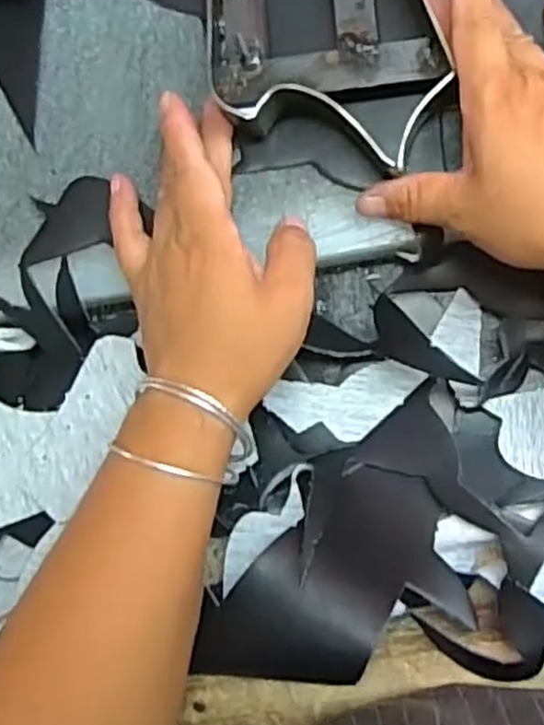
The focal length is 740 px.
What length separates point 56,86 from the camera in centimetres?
40.9

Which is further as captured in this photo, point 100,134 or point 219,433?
point 100,134

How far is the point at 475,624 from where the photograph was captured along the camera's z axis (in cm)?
35.1

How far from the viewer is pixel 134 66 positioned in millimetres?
402

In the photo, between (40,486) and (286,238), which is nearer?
(286,238)

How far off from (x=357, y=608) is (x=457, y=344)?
0.492ft

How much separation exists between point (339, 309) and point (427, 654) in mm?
187

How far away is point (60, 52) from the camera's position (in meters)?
0.41

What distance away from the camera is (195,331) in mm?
340

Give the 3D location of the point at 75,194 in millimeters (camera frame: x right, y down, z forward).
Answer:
(-105, -90, 407)

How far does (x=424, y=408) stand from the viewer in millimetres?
393

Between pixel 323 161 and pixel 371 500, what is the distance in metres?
0.17

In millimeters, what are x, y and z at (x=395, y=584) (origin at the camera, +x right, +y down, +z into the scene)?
(59, 107, 348)

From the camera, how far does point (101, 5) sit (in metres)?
0.40

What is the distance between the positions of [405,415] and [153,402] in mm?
137

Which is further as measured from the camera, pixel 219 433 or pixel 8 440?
pixel 8 440

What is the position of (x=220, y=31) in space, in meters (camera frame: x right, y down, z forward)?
(-0.025, -0.161, 0.369)

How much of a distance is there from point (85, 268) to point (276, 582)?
0.19 metres

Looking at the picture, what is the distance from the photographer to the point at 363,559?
352mm

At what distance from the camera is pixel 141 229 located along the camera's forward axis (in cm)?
38.8

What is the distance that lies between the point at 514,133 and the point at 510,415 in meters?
0.15
